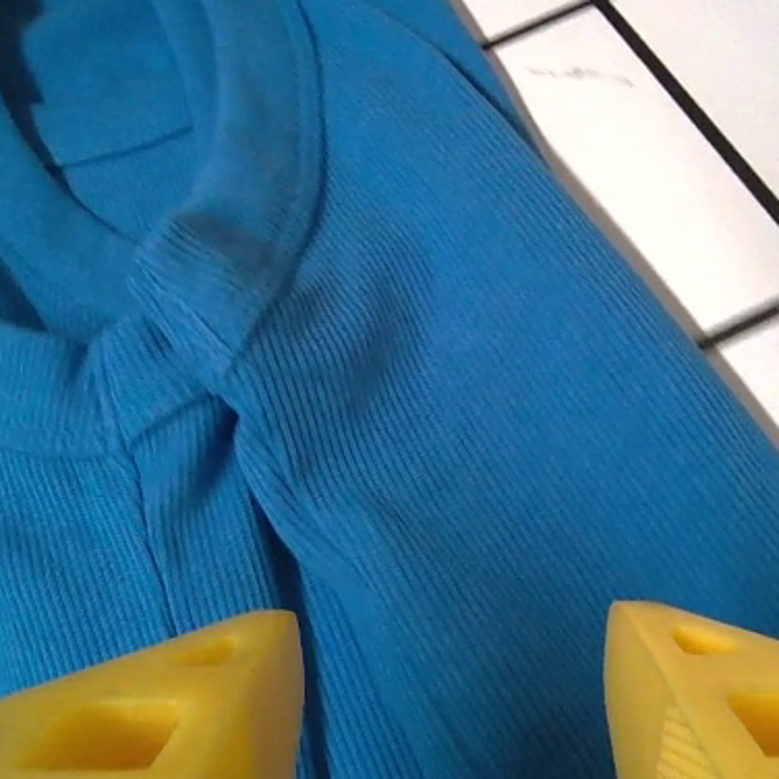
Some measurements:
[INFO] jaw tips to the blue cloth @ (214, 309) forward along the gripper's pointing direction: 8 cm
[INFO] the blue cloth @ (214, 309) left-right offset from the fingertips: Left 5 cm
